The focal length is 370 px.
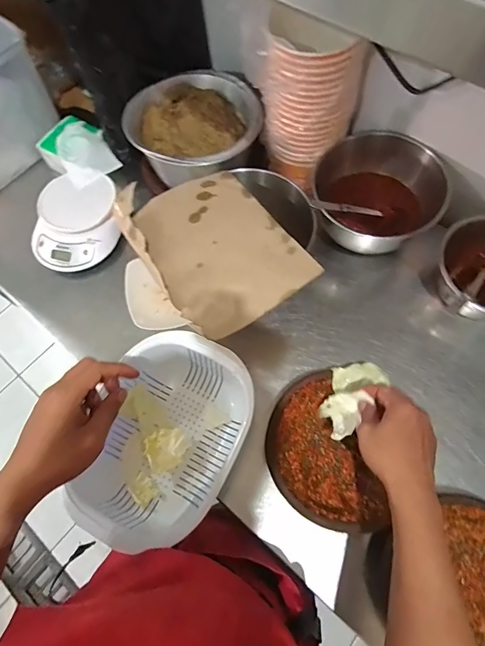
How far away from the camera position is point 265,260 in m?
0.520

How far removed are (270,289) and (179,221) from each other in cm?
18.0

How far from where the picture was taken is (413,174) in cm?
57.8

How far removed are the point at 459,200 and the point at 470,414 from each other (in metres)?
0.345

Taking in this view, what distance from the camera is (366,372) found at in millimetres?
525

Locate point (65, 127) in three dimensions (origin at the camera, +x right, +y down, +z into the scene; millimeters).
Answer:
(-333, -367, 686)

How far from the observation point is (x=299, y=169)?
2.120 ft

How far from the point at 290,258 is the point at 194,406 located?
0.851 ft

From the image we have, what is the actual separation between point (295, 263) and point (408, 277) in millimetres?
286

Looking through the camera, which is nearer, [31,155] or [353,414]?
[353,414]

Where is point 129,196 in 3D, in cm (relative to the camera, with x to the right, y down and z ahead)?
(-17.0, -19.1, 55.0)

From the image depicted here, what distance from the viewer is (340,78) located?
485 mm

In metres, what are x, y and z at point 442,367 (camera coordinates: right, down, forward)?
(0.319, 0.070, 0.582)

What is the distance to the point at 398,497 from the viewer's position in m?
0.360

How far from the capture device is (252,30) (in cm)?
51.9

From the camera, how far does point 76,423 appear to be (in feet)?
1.113

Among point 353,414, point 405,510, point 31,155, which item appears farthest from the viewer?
point 31,155

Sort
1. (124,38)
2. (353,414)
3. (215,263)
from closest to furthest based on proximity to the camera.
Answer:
1. (353,414)
2. (215,263)
3. (124,38)

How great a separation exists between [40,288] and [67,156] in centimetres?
25.2

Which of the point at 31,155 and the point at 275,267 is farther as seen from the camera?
the point at 31,155

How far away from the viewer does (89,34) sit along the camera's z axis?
22.49 inches

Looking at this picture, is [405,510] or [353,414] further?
[353,414]

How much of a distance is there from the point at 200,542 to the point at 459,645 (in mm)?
268
